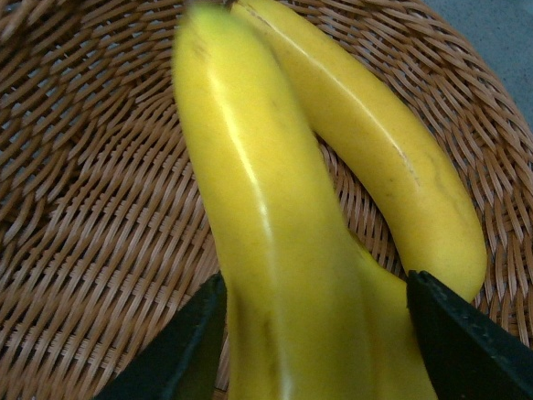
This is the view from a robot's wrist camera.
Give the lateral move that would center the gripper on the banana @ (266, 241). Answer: left 1.0 centimetres
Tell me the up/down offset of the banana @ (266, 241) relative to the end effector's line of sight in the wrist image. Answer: up 0.9 centimetres
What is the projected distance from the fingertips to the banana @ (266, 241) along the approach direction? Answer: 0.6 centimetres
